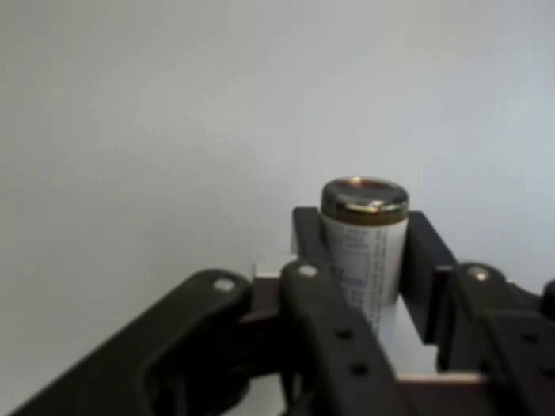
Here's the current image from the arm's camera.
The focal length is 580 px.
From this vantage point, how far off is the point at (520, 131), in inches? 7.4 in
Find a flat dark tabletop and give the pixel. can't see any flat dark tabletop
